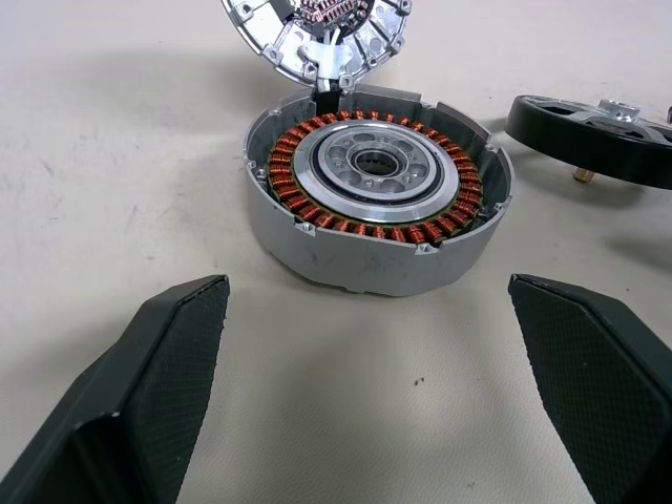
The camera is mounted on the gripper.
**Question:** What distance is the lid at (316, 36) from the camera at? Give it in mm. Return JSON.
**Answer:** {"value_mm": 167}

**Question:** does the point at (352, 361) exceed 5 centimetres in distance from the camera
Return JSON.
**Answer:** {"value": true}

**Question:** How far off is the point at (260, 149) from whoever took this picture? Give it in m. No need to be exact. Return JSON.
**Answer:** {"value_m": 0.15}

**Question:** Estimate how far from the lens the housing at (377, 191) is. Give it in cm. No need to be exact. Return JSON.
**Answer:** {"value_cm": 14}

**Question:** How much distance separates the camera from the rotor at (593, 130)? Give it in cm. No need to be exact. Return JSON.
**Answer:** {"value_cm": 15}

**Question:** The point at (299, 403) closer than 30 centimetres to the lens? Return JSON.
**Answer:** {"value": true}

